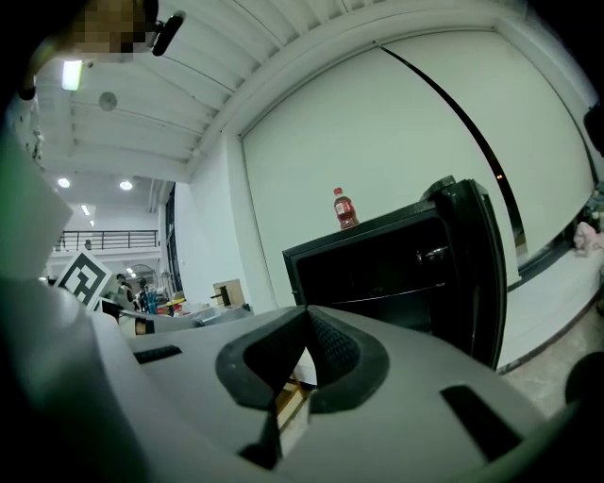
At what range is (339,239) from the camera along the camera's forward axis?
0.281m

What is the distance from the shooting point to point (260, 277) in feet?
3.791

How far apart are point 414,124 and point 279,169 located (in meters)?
1.013

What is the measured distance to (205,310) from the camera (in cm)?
105.8

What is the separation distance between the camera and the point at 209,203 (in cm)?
143.3

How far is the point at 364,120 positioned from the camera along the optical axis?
2.389 ft

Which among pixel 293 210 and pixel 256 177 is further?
pixel 256 177

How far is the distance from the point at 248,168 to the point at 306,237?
101.3 centimetres

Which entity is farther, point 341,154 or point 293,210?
point 293,210

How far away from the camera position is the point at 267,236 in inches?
47.66

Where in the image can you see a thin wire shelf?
(394, 294)

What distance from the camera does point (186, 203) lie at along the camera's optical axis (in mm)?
1987

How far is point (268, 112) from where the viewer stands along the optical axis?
123.2 cm

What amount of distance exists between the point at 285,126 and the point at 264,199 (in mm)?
696

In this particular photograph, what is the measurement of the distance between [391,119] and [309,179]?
26.47 inches

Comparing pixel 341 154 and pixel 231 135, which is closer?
pixel 341 154

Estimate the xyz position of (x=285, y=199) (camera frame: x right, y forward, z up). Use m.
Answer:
(-0.146, 1.084, 0.301)

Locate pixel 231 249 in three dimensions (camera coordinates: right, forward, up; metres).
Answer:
(-0.628, 1.155, -0.100)
